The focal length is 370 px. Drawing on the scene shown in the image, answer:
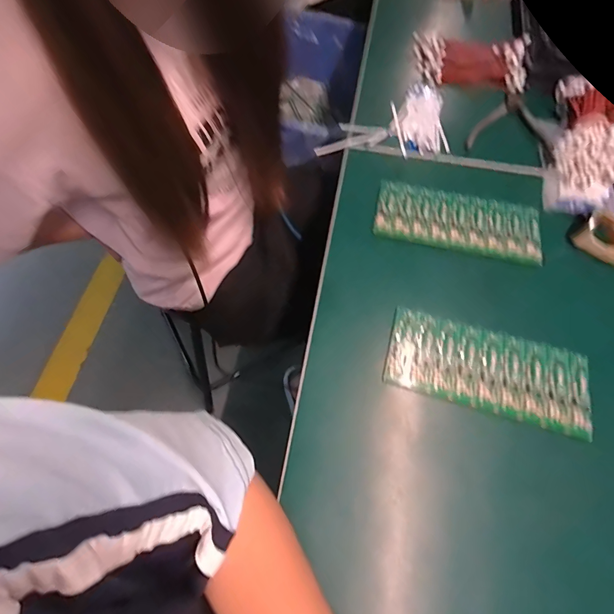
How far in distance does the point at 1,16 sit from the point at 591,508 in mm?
652

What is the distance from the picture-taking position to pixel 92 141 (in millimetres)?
350

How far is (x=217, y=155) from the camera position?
495mm

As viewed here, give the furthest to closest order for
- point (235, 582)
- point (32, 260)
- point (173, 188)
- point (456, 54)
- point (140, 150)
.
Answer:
point (32, 260), point (456, 54), point (173, 188), point (140, 150), point (235, 582)

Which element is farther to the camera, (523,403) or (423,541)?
(423,541)

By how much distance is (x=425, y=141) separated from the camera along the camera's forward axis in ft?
1.706

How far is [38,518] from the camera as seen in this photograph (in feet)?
0.483

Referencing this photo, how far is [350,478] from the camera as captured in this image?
2.258 ft

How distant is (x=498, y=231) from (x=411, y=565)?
0.499m

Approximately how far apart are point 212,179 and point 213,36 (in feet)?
0.818

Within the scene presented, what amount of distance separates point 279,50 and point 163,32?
0.611 ft

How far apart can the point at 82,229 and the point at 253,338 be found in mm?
307

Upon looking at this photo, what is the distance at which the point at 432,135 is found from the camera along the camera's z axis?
525 millimetres

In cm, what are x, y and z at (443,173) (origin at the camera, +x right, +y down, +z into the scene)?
(18.0, -17.6, 49.4)

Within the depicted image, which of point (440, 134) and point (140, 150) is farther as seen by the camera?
point (440, 134)

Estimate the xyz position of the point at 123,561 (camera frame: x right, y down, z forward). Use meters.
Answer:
(-0.096, 0.133, 0.195)

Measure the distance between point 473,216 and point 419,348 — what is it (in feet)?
0.626

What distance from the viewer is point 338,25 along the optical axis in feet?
3.050

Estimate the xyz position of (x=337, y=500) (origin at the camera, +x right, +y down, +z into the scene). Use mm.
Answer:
(56, 355, 687)

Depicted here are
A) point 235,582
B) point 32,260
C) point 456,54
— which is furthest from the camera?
point 32,260

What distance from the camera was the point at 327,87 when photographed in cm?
102.3

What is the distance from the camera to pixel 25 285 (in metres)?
1.218

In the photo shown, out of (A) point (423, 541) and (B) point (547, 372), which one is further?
(A) point (423, 541)
